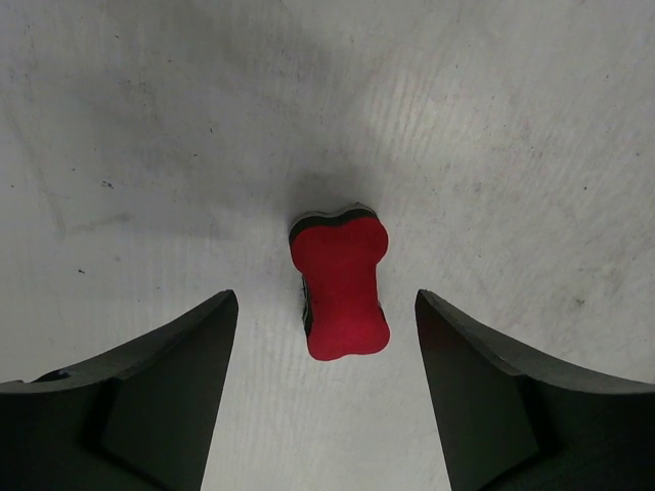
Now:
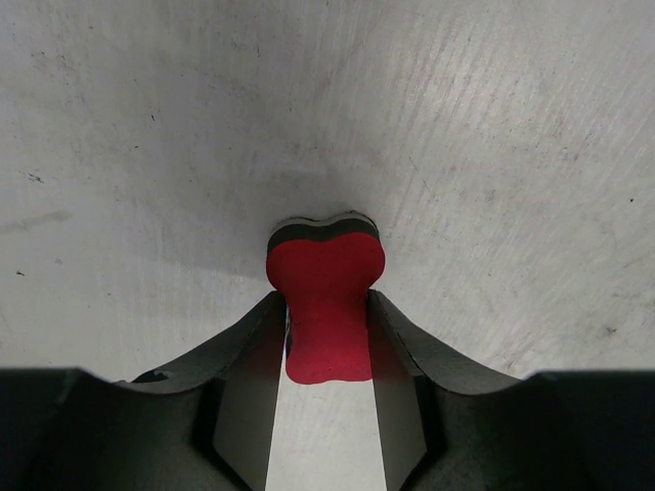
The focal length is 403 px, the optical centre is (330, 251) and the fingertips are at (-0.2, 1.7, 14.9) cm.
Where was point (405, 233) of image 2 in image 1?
[411, 222]
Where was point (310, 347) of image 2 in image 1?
[328, 323]
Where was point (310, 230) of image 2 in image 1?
[325, 221]
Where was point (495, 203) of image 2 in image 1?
[482, 193]
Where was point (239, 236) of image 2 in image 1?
[276, 229]
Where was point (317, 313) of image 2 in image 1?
[333, 291]
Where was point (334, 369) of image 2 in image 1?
[349, 344]
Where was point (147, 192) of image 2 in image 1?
[201, 194]
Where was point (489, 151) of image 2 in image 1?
[475, 152]
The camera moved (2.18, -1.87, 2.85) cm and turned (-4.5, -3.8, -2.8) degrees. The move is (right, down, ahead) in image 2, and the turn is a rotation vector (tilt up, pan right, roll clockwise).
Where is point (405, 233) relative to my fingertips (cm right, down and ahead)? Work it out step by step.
Match in image 1: (411, 222)
Lens distortion: small
With the camera's turn undone = (411, 222) rotated by (4.5, 3.8, 2.8) degrees = (442, 194)
Disparity in y = 194 - 233 = -39 px
Pixels from centre = 194 - 251 = -57 px
Depth = (focal length * move down - pixels from centre * move ahead) / disparity = (403 * (-1.87) - (-57) * 2.85) / (-39) = (-753.61 - (-162.45)) / (-39) = -591.16 / (-39) = 15.2 cm
Right of the camera = (x - centre x) * depth / focal length = (405 - 330) * 15.2 / 403 = 2.8 cm
Down from the camera = (y - centre y) * depth / focal length = (233 - 251) * 15.2 / 403 = -0.7 cm
Offset = (right, down, depth) - fingertips = (2.8, -0.7, 15.2) - (-0.2, 1.7, 14.9) = (3.0, -2.4, 0.3) cm
If I closed now, would that point be between the fingertips? no
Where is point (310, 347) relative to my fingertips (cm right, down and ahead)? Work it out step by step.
Match in image 1: (328, 323)
Lens distortion: small
With the camera's turn undone = (328, 323) rotated by (4.5, 3.8, 2.8) degrees = (352, 291)
Disparity in y = 291 - 347 = -56 px
Pixels from centre = 291 - 251 = 40 px
Depth = (focal length * move down - pixels from centre * move ahead) / disparity = (403 * (-1.87) - 40 * 2.85) / (-56) = (-753.61 - 114) / (-56) = -867.61 / (-56) = 15.5 cm
Right of the camera = (x - centre x) * depth / focal length = (310 - 330) * 15.5 / 403 = -0.8 cm
Down from the camera = (y - centre y) * depth / focal length = (347 - 251) * 15.5 / 403 = 3.7 cm
Offset = (right, down, depth) - fingertips = (-0.8, 3.7, 15.5) - (-0.2, 1.7, 14.9) = (-0.6, 2.0, 0.6) cm
If I closed now, would that point be between the fingertips? maybe
